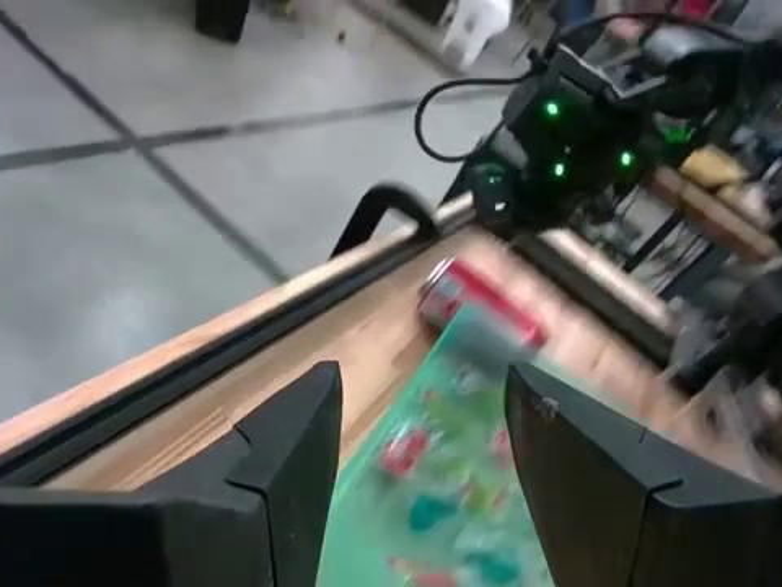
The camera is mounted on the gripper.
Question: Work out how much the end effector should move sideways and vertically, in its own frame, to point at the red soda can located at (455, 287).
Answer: 5.7 cm to the right, 10.2 cm down

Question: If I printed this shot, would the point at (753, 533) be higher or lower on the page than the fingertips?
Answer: lower

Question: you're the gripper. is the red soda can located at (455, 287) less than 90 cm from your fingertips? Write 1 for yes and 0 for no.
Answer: 1

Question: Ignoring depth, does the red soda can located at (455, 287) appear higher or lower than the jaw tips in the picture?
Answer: higher

